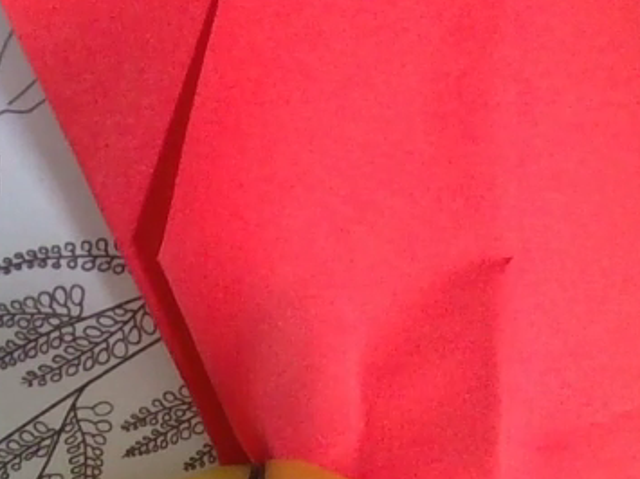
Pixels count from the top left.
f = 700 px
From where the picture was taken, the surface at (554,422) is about 10.8 centimeters away.
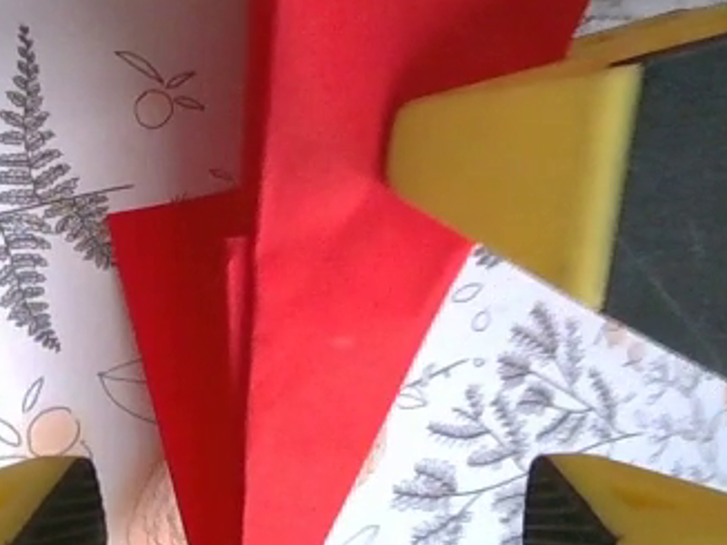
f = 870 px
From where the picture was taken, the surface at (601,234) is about 12.3 centimeters away.
